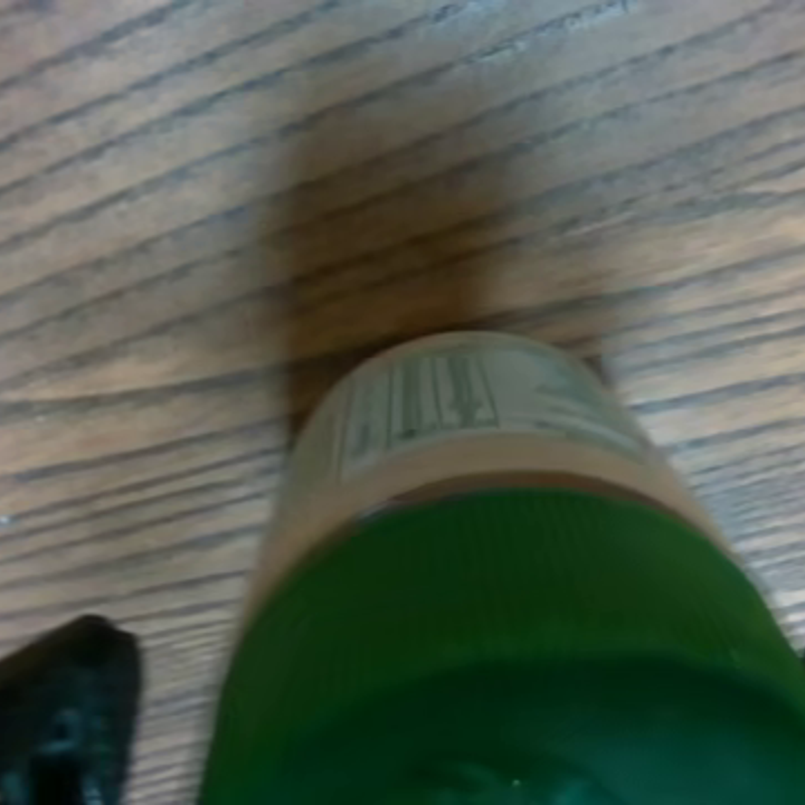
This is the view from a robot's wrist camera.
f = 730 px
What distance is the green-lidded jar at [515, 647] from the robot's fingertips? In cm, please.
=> 4.3
